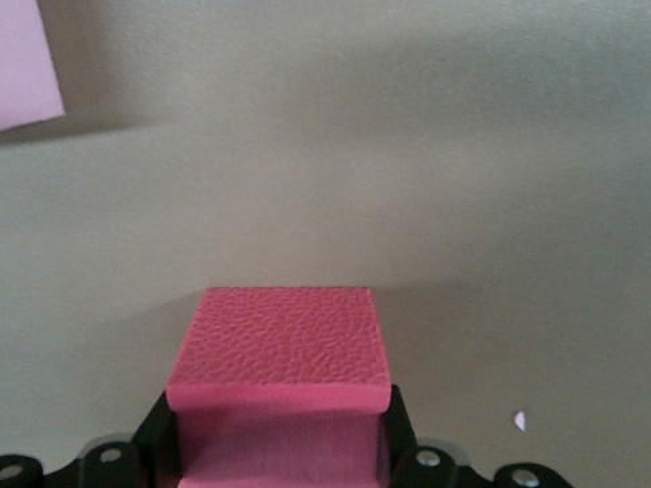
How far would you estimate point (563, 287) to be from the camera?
0.623 feet

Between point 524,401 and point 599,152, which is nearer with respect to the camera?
point 599,152

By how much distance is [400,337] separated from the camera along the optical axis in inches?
7.62

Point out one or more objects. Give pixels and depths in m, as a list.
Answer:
- red block [281,338]: 0.148 m

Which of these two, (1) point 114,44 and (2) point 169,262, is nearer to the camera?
(1) point 114,44

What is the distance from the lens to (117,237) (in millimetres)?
177

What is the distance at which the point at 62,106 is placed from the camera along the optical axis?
161 millimetres

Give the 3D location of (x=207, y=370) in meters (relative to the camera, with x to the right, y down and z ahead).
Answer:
(-0.030, 0.032, 0.133)

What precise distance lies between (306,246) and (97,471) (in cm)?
9.5

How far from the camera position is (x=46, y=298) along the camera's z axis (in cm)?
18.3

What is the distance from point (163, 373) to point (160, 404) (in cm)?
5.6

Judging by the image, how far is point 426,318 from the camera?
0.191 metres

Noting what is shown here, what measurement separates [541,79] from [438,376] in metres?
0.111

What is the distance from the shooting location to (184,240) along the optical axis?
0.178 meters

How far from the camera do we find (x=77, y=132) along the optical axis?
0.541 ft

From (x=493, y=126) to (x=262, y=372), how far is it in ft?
0.352

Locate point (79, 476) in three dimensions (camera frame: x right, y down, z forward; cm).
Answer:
(-5.2, 4.9, 10.9)

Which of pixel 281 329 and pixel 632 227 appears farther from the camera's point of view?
pixel 632 227
